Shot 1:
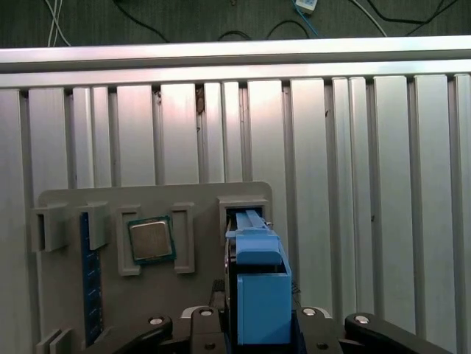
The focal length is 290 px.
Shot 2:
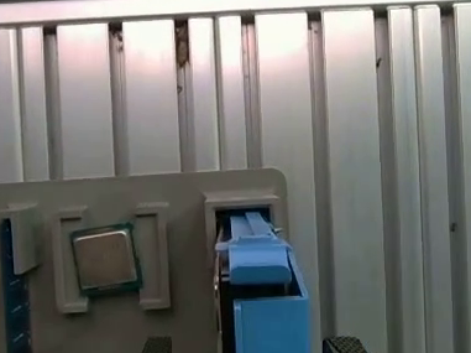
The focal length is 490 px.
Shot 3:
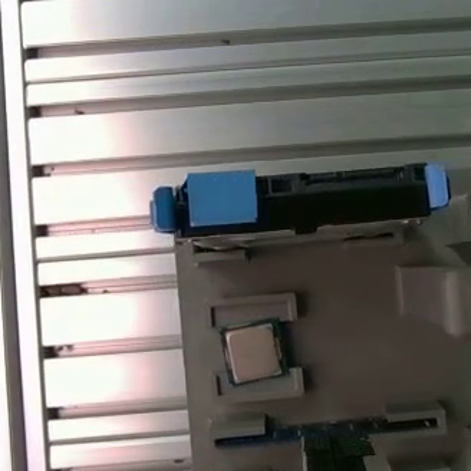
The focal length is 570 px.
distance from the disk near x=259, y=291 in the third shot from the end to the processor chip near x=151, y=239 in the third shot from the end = 15.9 cm
